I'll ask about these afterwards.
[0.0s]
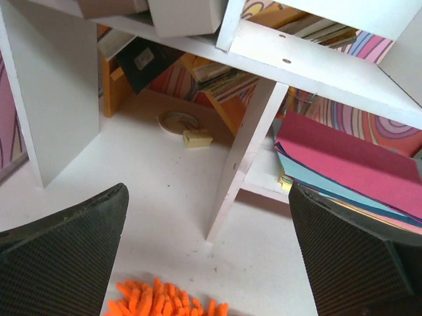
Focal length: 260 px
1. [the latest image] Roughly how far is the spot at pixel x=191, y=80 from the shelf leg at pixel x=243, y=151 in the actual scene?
41.2 centimetres
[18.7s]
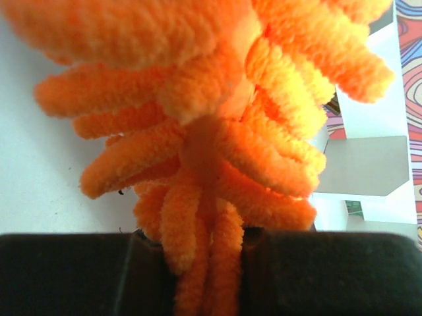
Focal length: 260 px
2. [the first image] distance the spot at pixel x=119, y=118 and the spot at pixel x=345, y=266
50.1 centimetres
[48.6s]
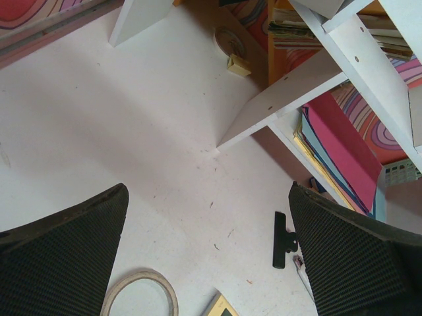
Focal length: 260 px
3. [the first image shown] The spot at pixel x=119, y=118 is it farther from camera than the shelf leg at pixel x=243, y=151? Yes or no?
Yes
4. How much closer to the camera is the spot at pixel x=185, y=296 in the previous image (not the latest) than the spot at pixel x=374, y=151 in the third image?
62.8 centimetres
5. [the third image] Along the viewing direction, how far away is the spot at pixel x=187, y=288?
34.4 centimetres
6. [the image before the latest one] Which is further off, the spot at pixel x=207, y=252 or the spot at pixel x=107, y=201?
The spot at pixel x=107, y=201
